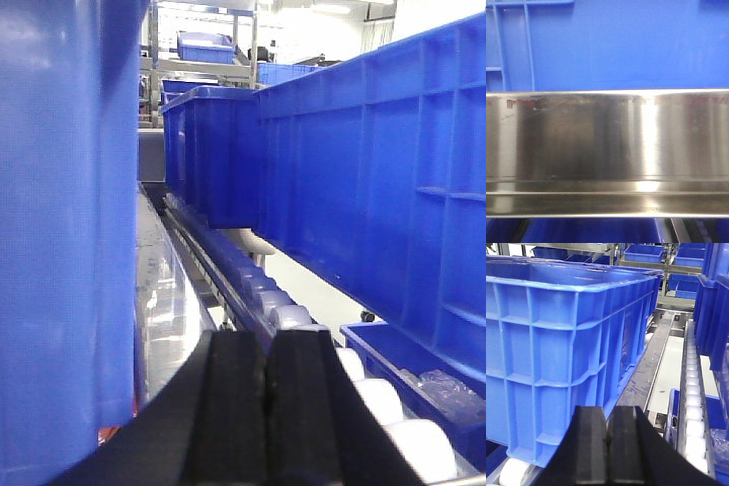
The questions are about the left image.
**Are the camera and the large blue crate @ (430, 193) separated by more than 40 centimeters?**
No

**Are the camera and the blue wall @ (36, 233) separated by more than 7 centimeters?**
Yes

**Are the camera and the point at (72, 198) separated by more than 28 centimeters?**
No

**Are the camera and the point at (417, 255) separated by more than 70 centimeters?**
No

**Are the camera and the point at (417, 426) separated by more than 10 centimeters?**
Yes

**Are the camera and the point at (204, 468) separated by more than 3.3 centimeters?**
Yes

